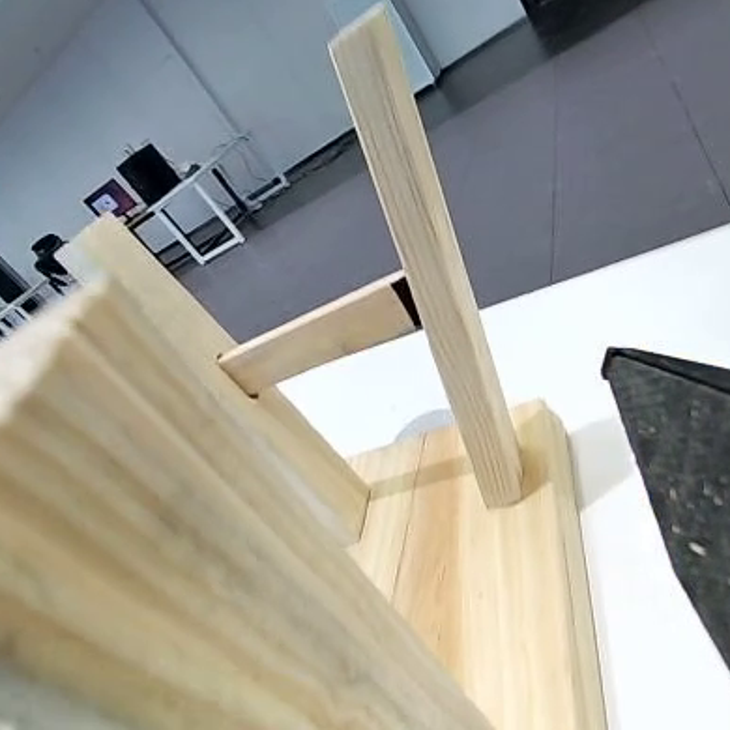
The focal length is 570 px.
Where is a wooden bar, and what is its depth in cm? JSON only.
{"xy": [365, 51], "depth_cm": 17.8}
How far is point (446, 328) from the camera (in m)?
0.217
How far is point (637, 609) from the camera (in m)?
0.224
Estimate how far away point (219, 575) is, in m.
0.072
